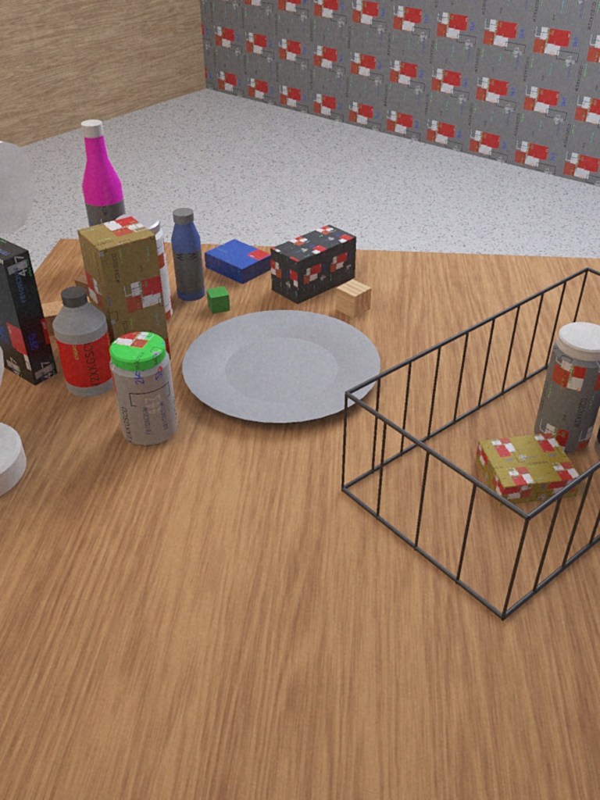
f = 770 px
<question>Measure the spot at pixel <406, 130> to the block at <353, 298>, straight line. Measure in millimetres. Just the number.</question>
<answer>2910</answer>
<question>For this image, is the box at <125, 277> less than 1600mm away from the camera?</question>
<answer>yes</answer>
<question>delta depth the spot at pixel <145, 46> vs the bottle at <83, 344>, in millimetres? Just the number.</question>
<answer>3092</answer>
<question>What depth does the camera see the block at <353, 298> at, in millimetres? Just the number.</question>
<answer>1119</answer>
